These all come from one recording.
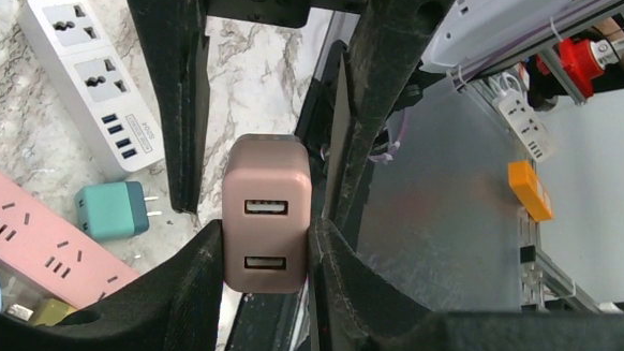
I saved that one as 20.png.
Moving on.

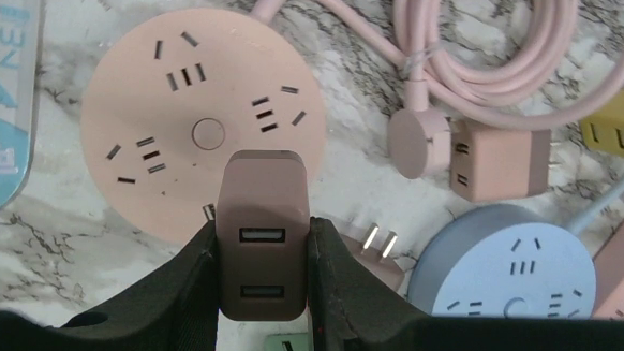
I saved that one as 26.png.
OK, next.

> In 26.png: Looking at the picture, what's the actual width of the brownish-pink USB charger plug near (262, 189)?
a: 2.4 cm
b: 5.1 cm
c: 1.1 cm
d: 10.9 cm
a
